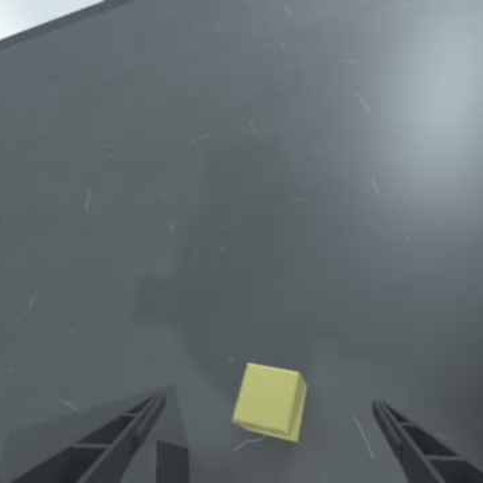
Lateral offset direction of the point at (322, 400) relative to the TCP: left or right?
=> right
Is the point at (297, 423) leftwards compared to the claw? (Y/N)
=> N
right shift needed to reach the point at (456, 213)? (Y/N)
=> Y
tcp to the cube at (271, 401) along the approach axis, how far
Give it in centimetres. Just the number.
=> 2.2
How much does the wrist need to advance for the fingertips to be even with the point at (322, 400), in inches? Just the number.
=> 1.6
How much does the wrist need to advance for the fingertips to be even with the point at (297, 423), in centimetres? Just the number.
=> 2.9
